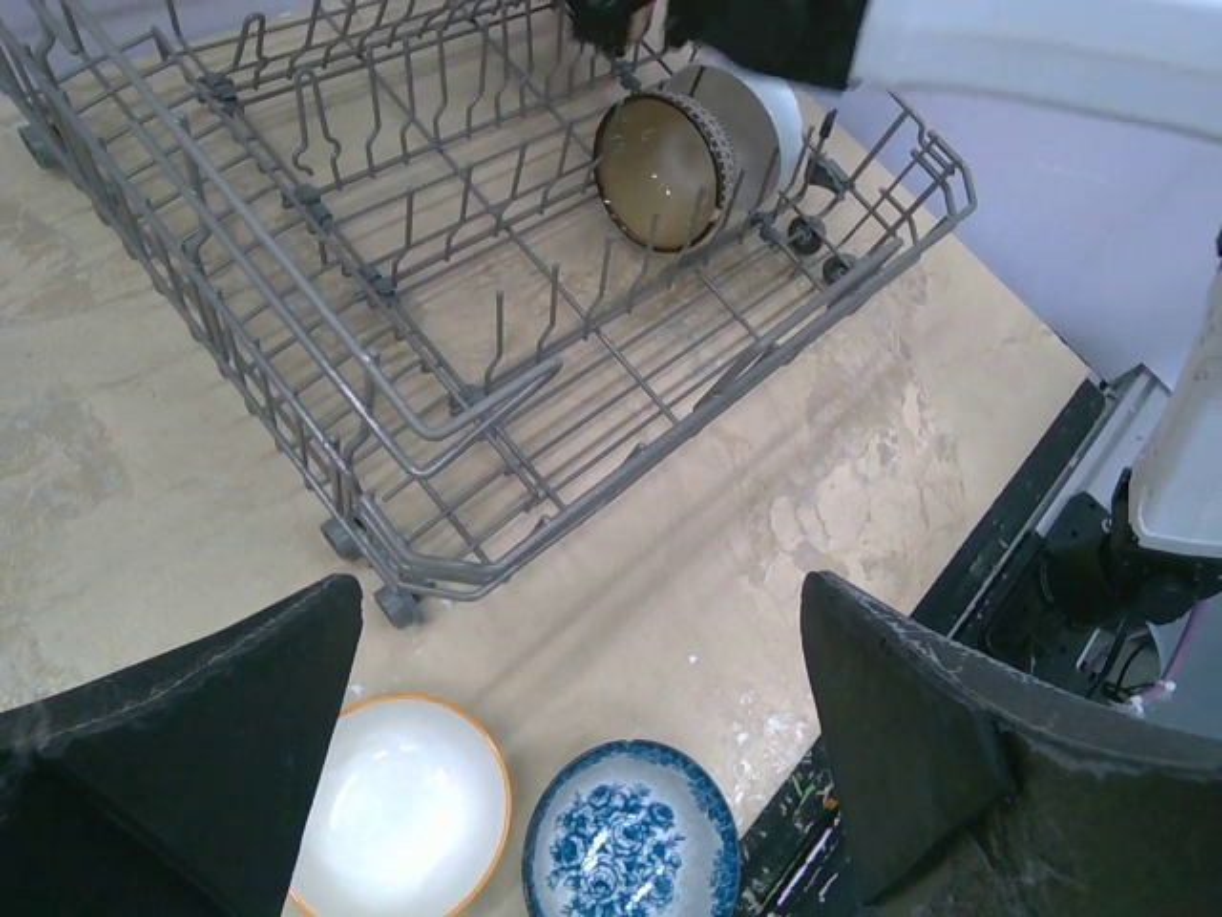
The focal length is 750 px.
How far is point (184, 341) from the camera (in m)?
0.477
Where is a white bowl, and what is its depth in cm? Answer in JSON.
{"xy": [760, 115], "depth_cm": 52.2}
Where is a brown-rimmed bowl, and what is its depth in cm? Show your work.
Location: (659, 172)
Edge pixels: (667, 90), (667, 253)
Size in pixels = 253 - 90 = 163 px
Physical size ≈ 11.3 cm
Depth = focal length × physical size / size in pixels = 750 × 11.3 / 163 = 52.0 cm
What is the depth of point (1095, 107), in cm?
27.7
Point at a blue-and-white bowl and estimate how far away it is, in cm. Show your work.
Location: (631, 837)
Edge pixels: (527, 828), (736, 828)
Size in pixels = 736 - 527 = 209 px
Physical size ≈ 11.4 cm
Depth = focal length × physical size / size in pixels = 750 × 11.4 / 209 = 40.9 cm
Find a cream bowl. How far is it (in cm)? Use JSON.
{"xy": [401, 807], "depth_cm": 40.1}
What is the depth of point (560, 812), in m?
0.413
